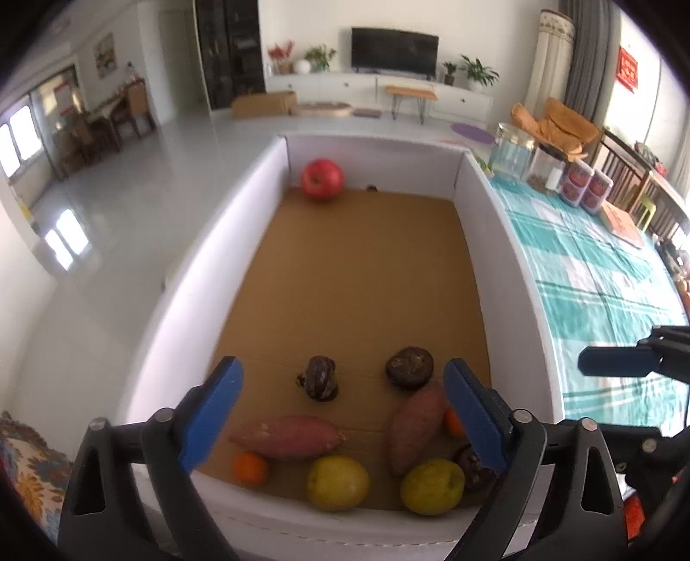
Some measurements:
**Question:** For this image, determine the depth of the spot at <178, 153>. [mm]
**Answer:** 1968 mm

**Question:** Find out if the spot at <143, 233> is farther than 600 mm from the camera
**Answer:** yes

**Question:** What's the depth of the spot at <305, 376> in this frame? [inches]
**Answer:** 8.7 in

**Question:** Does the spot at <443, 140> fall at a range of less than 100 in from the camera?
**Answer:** yes

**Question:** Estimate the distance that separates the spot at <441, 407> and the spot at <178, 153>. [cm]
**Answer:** 278.1 cm

